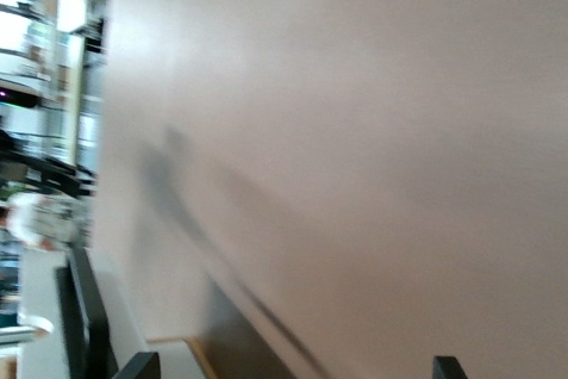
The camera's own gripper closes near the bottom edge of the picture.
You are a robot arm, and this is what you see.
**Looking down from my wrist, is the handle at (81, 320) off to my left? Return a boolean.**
true

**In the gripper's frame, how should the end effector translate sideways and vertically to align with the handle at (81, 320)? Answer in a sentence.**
The alignment correction needed for the handle at (81, 320) in the end effector's frame is 15.7 cm to the left and 4.1 cm down.

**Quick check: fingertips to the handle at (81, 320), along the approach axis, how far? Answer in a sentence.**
The approach depth from the fingertips to the handle at (81, 320) is about 14.5 cm.

